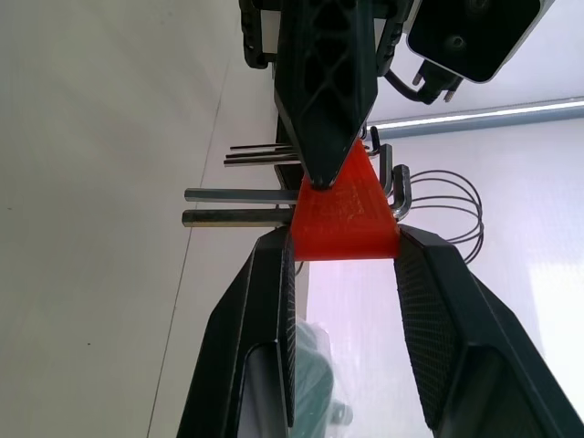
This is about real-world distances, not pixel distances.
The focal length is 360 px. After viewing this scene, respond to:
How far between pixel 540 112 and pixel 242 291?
0.91 metres

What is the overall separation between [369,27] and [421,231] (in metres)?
0.05

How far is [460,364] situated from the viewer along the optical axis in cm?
6.1

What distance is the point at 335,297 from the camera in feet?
2.31

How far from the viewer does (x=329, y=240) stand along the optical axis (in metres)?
0.10

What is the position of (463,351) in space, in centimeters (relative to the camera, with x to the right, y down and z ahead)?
(3.0, 2.3, 6.0)

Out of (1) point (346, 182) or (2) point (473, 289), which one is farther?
(1) point (346, 182)

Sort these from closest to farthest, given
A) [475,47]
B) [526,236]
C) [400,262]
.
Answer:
[400,262], [475,47], [526,236]

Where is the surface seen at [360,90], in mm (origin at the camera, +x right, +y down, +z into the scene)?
(17, -29, 82)

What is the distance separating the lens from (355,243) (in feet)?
0.32

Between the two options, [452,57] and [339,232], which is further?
[452,57]

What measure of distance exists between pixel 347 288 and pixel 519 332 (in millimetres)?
658

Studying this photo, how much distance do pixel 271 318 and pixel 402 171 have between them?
0.10 m

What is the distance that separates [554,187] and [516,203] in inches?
3.06

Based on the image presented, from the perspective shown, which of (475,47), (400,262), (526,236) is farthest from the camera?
(526,236)

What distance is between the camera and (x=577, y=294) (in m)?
0.61

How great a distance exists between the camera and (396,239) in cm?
9.4

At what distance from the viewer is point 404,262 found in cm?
8.9

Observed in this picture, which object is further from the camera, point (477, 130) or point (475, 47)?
point (477, 130)

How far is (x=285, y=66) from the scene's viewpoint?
0.280 feet

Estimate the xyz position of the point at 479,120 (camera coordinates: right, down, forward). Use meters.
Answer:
(0.426, -0.215, 0.789)

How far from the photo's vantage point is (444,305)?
65 millimetres

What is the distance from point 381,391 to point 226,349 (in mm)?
632
